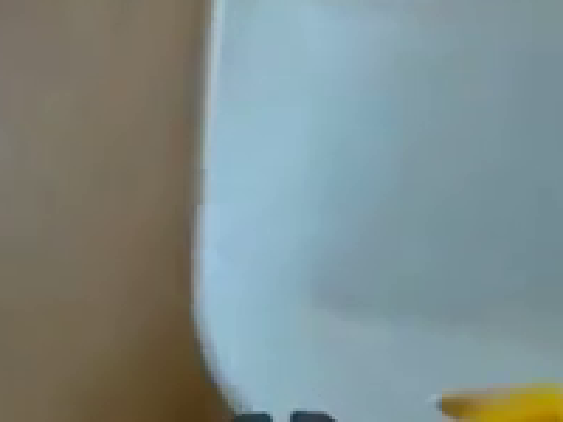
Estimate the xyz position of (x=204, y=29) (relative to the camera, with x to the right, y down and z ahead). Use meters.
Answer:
(-0.015, -0.035, 0.182)

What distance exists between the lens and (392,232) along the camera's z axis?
0.187 metres

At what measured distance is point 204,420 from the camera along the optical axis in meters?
0.188

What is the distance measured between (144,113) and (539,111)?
0.259ft

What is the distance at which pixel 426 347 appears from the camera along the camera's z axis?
0.597ft

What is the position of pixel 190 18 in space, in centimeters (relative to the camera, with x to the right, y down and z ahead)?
(-1.8, -3.7, 18.2)

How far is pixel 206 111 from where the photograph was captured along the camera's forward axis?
0.592ft

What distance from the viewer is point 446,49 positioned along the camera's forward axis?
0.612 feet

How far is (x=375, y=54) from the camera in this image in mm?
184

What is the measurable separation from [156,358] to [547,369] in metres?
0.078

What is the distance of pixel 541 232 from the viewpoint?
19.3 centimetres

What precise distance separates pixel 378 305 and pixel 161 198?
49 millimetres

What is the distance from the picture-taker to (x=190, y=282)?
186 mm

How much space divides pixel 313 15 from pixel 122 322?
2.79 inches

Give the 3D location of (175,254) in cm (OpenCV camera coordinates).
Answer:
(-2.2, 0.9, 18.5)

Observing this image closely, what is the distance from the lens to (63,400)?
0.598 ft

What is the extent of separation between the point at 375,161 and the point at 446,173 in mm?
15

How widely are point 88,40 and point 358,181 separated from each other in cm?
5.9
